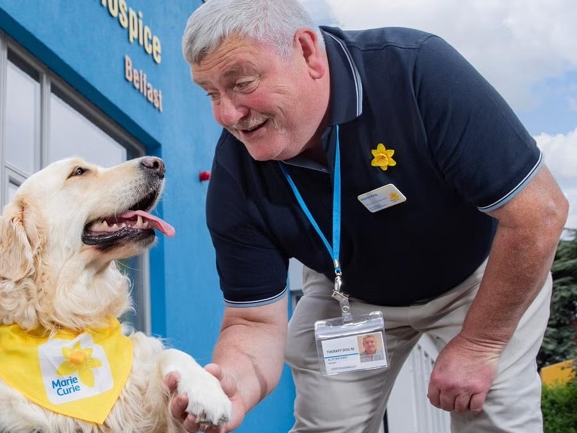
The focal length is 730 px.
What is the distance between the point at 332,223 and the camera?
8.04ft

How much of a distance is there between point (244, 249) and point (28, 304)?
2.37 ft

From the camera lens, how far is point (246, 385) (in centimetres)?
236

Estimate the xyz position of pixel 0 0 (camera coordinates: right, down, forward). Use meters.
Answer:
(-1.62, -1.21, 4.19)

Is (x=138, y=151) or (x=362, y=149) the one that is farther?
(x=138, y=151)

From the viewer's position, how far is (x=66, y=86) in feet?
17.1

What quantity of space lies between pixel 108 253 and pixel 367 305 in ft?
3.15

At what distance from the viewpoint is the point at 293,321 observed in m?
2.88

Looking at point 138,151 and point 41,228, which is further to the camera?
point 138,151

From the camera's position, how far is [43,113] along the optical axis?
4.94m

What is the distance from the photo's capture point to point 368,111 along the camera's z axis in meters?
2.32

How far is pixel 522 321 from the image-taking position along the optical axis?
2489 millimetres

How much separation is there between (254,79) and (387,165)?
50 cm

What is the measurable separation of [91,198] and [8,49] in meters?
2.29

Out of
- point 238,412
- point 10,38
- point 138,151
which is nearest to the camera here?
point 238,412

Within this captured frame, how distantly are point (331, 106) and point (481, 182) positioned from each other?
0.54 m

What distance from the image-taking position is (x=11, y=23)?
438cm

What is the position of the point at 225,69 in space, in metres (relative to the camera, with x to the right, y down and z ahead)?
(-0.18, -0.43, 2.16)

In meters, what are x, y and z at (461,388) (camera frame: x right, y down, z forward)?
(0.56, 0.55, 2.34)

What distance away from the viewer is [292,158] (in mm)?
2441

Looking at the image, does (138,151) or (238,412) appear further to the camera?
(138,151)

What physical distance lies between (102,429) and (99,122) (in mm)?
3743

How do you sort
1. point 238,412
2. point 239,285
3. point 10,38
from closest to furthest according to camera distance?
1. point 238,412
2. point 239,285
3. point 10,38
